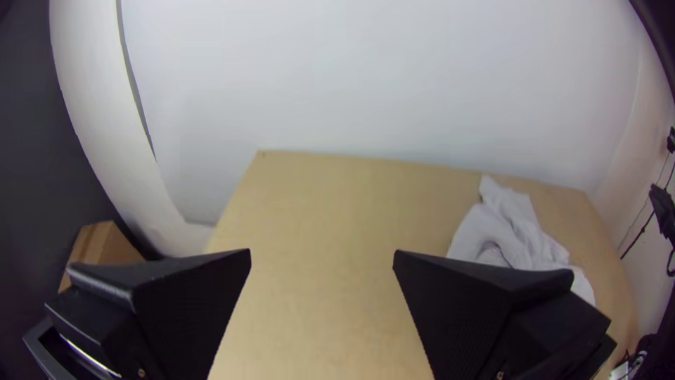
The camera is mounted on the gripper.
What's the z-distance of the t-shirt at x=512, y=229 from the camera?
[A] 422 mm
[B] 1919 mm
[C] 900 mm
[A]
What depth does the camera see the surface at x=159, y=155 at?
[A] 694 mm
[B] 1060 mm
[A]
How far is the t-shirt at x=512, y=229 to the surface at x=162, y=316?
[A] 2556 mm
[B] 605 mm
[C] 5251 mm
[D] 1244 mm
[B]
